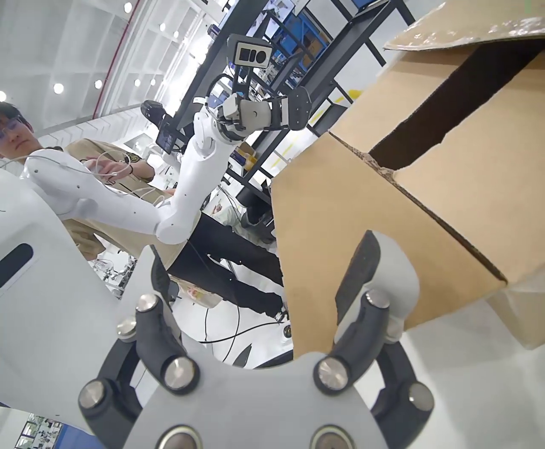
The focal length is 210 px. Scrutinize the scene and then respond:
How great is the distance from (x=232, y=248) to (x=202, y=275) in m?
0.210

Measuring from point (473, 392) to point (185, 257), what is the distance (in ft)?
3.265

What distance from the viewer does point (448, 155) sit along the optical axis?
14.3 centimetres

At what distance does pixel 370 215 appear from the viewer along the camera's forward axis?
175 mm

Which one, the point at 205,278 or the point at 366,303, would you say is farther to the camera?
the point at 205,278

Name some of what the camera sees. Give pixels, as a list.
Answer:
- cardboard (324, 221)

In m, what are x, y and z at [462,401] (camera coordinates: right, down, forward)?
(0.184, 0.166, 0.170)

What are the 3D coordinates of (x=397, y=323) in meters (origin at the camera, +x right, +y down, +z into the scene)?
(0.046, 0.035, 0.071)

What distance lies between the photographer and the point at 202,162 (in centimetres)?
47.0

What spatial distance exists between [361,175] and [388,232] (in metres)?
0.077

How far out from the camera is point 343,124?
0.281 m

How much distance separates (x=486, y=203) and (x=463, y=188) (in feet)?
0.060

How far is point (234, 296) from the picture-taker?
1.109 m

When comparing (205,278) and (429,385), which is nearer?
(429,385)

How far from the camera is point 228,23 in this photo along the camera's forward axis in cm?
59.2

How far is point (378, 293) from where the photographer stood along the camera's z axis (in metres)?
0.069

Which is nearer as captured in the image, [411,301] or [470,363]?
[411,301]

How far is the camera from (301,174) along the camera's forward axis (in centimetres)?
30.1
